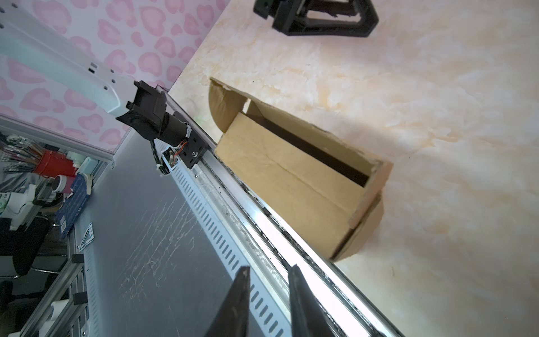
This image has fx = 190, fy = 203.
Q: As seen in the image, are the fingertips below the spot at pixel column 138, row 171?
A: Yes.
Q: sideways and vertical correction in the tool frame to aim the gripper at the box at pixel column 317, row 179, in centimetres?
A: 3.5 cm to the right / 2.0 cm up.
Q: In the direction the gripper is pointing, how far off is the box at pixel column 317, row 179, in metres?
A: 0.058 m.
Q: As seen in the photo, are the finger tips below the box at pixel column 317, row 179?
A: Yes.
